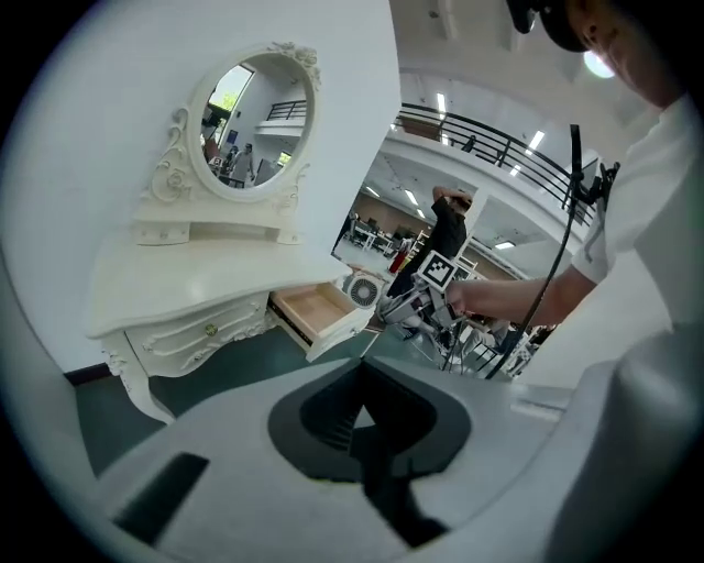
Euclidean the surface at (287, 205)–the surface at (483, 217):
4.33 m
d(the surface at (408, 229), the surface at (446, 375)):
5.46 m
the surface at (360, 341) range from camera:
1.65 m
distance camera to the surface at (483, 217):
3.23 m
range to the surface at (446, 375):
0.08 m
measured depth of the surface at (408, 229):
5.00 m
